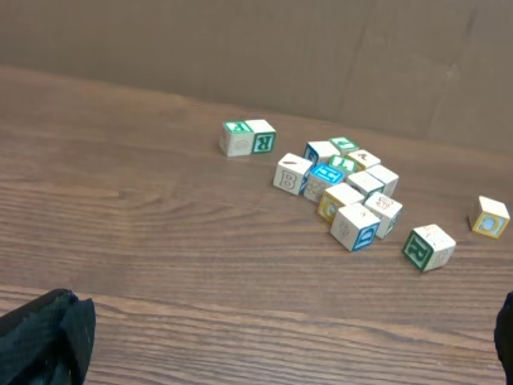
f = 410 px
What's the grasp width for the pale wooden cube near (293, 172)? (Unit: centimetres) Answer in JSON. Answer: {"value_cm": 3}
